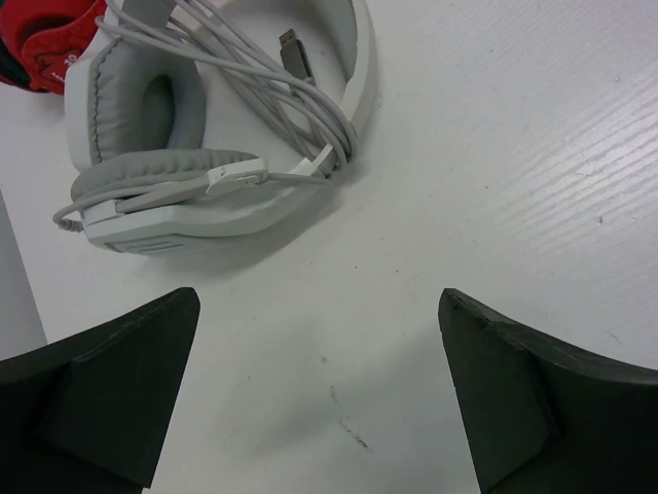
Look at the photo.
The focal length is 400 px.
The distance between the lens and the point at (69, 106) is nine inches.
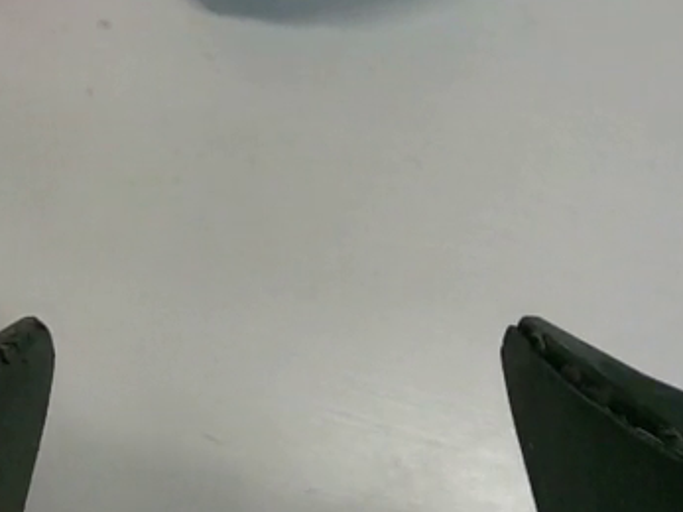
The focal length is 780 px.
The distance between the lens and the point at (205, 152) is seventeen inches.
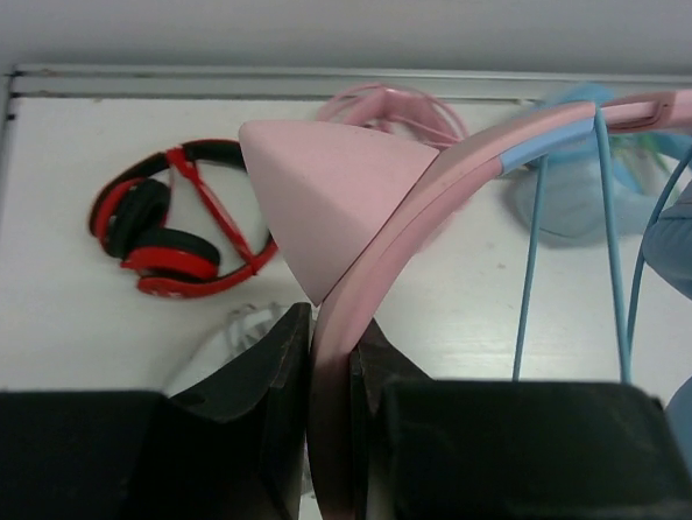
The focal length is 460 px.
The distance between the lens and the point at (551, 28) is twenty-one inches.
